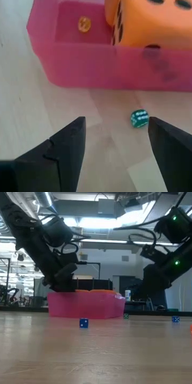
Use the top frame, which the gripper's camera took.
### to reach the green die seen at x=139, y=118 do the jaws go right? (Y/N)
Y

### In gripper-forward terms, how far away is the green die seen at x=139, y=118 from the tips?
51 mm

